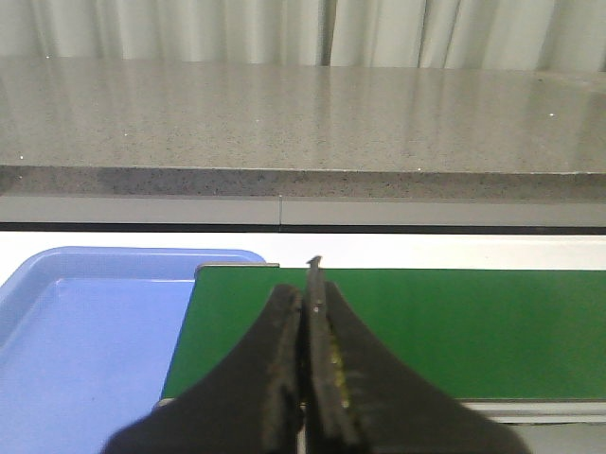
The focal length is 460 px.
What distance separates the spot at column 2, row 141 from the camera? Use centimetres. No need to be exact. I'd say 63 cm.
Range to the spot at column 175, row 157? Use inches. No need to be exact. 24 in.
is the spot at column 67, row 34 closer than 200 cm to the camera yes
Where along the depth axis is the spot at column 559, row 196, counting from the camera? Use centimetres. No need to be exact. About 60 cm from the camera.
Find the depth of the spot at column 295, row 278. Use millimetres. Roughly 429 mm from the viewpoint.
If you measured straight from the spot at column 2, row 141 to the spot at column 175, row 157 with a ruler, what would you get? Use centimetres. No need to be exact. roughly 24 cm
